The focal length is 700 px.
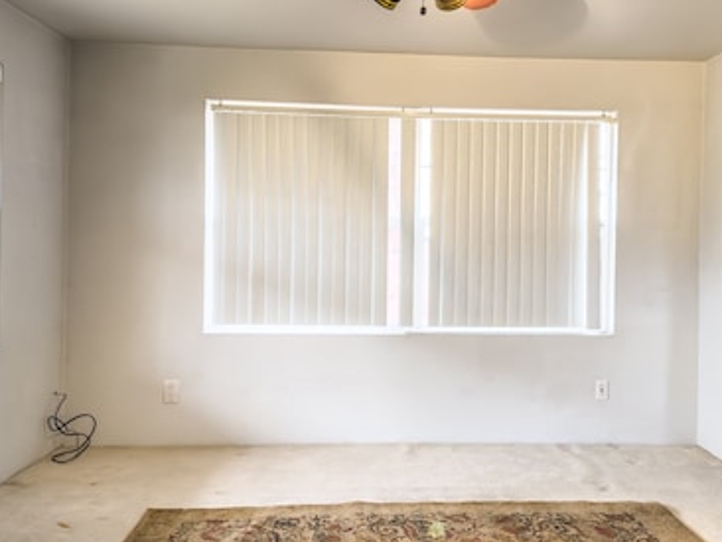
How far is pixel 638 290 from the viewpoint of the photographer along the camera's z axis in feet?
13.9

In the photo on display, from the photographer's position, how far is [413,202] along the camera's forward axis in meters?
4.27

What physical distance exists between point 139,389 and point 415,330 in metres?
1.68

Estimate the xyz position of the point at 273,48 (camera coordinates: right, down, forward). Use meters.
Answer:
(-0.51, -1.34, 4.26)

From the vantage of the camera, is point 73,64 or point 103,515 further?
point 73,64

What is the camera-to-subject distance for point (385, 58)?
13.9 ft

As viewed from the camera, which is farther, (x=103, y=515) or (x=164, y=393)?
(x=164, y=393)

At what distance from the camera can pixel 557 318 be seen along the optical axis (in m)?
4.28

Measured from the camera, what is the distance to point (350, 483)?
12.1 ft

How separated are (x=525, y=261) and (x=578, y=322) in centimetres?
52

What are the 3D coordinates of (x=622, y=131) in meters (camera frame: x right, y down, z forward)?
(1.64, -0.88, 4.19)

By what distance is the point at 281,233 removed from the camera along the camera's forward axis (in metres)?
4.33

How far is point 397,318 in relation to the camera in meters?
4.36

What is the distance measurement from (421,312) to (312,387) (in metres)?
0.80

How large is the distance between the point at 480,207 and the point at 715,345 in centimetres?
164

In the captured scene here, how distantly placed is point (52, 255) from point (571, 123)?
3.15 metres

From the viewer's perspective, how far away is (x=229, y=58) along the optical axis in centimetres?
430

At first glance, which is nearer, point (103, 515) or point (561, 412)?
point (103, 515)

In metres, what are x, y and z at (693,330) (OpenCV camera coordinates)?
(2.10, 0.38, 4.22)

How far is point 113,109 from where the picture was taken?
4358mm

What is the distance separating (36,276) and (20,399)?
65 centimetres
